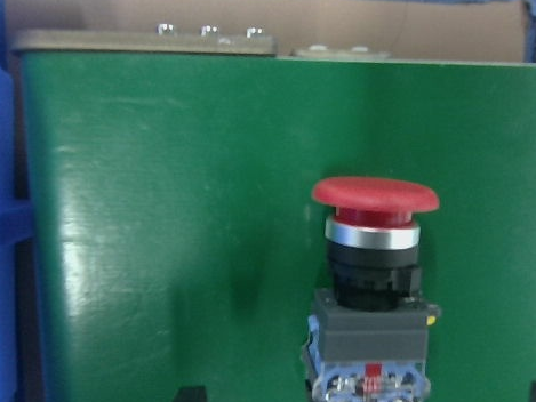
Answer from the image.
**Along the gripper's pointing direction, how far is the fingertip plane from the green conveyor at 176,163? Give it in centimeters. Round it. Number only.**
2

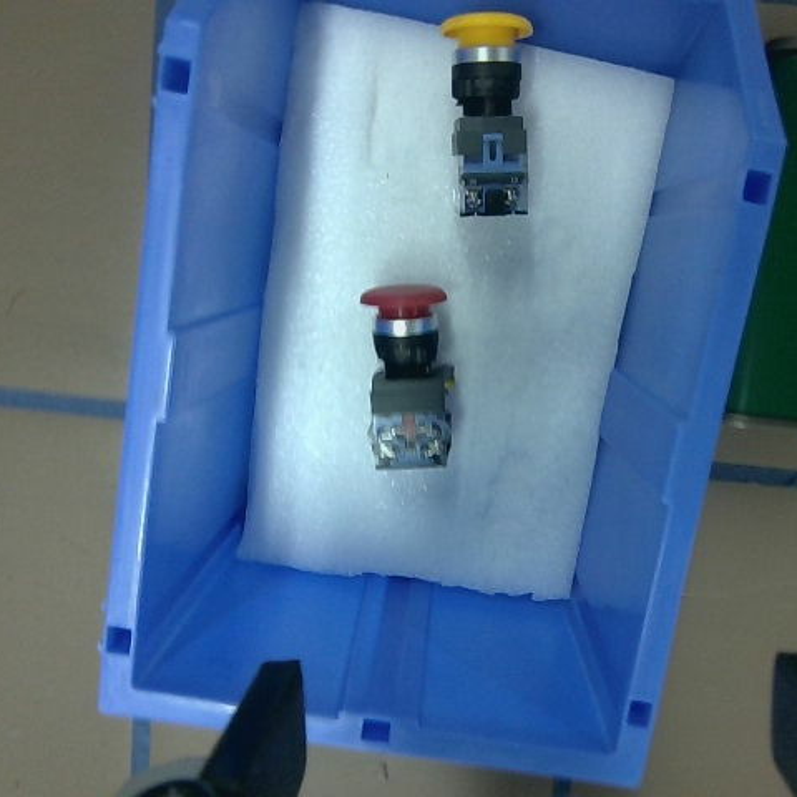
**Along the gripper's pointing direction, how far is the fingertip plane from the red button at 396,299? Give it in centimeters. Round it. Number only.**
18

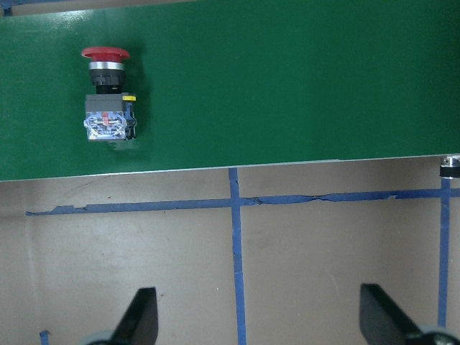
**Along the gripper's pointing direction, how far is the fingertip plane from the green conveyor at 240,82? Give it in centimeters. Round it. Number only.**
16

